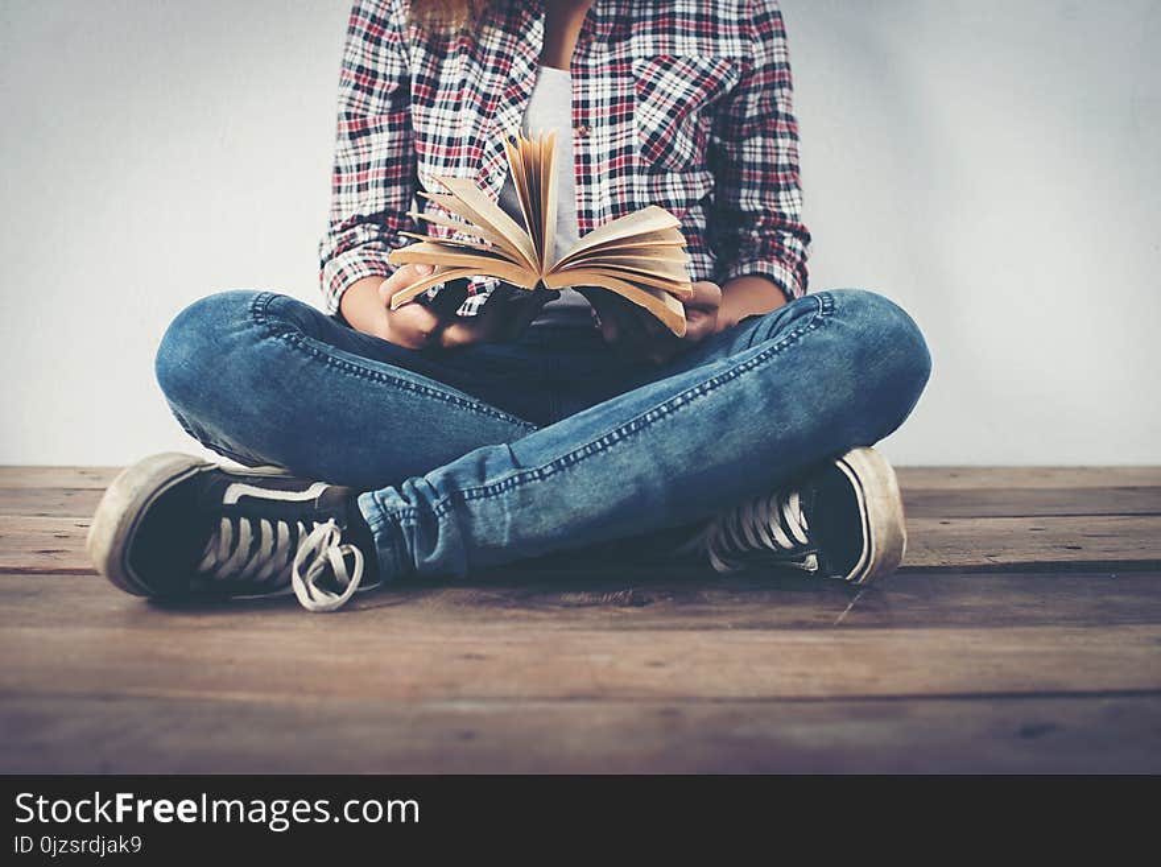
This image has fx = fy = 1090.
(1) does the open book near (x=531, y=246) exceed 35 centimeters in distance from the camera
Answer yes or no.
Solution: yes
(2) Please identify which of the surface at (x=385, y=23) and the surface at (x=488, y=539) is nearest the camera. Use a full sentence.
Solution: Weighing the surface at (x=385, y=23) against the surface at (x=488, y=539) for camera distance, the nearer is the surface at (x=488, y=539).
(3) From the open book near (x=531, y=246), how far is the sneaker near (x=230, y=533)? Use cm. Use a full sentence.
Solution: Measured in 3D, the distance from the open book near (x=531, y=246) to the sneaker near (x=230, y=533) is 32.4 centimeters.
